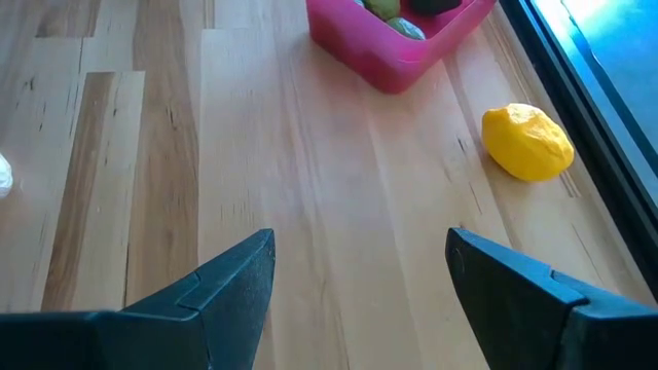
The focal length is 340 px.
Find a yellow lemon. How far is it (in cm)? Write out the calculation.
Position in the image: (527, 141)
Opposite edges: (493, 109), (558, 174)
Size in pixels = sqrt((558 - 493)^2 + (174 - 109)^2) = 92 px
Actual size ≈ 6.7 cm
Depth = focal length * actual size / size in pixels = 340 * 6.7 / 92 = 24.8 cm
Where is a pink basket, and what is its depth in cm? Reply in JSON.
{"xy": [396, 47], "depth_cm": 24.2}
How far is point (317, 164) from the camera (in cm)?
25.6
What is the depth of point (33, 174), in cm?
22.7
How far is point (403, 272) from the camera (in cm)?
22.9
